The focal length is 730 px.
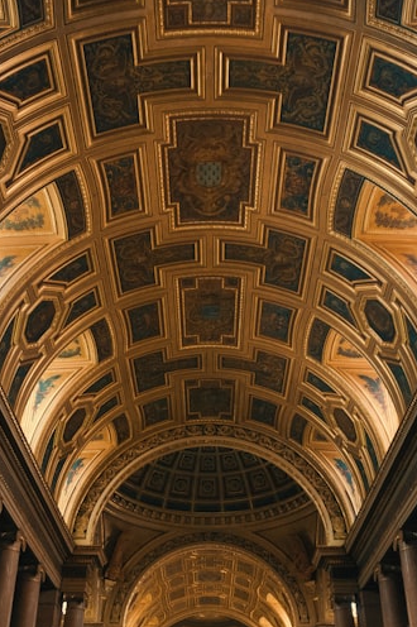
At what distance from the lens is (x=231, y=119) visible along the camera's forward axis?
15.3 metres

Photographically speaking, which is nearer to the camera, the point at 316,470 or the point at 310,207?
the point at 310,207

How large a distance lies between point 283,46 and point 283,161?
9.11ft

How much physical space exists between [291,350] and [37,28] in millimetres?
11505

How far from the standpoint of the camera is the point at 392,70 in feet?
42.8

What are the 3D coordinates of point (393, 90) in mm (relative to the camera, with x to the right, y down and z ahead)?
(3287, -3939, 13306)

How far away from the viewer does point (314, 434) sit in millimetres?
23684

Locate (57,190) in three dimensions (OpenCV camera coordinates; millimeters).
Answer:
(-3215, -2604, 15691)

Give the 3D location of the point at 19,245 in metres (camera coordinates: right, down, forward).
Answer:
(-4.15, -1.47, 16.08)

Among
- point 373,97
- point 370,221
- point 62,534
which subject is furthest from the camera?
point 62,534

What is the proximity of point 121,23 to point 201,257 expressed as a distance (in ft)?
22.4

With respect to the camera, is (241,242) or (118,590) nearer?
(241,242)

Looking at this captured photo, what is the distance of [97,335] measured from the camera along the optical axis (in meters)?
19.9

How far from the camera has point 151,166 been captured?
16103 mm

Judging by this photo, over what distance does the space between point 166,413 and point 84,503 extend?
403 cm

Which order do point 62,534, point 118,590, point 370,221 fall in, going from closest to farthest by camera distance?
point 370,221, point 62,534, point 118,590

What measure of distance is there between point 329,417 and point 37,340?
941 cm

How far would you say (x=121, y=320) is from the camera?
19786 millimetres

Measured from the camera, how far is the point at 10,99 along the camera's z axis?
43.2ft

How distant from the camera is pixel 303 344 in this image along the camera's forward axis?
20.4m

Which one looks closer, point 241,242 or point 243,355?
point 241,242

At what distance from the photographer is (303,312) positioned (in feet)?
63.7

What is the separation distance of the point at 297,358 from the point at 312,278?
3556 mm
